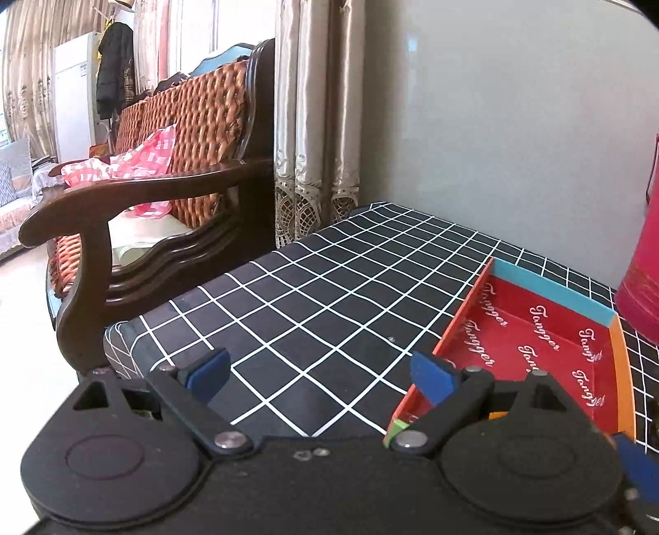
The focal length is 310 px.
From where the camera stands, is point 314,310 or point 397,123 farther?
point 397,123

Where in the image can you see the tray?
[461,319]

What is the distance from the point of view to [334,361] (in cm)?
24.4

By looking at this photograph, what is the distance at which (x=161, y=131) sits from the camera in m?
0.88

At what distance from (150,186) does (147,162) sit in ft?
1.78

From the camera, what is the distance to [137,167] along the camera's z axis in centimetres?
86.9

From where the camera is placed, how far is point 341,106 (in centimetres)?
52.5

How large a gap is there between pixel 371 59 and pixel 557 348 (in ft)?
2.06

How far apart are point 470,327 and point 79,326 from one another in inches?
25.95

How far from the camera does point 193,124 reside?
770 millimetres

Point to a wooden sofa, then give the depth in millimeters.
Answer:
(206, 117), 722 millimeters

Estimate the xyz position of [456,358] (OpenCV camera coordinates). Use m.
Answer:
(0.116, 0.069, 0.244)

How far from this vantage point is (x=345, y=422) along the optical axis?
19.4 centimetres

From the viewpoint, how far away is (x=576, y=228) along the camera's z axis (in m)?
0.39

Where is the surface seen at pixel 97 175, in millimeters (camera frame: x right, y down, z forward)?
(-836, -388, 857)

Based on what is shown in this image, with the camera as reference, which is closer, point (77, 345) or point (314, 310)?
point (314, 310)

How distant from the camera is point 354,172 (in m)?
0.60

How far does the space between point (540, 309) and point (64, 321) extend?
762 millimetres
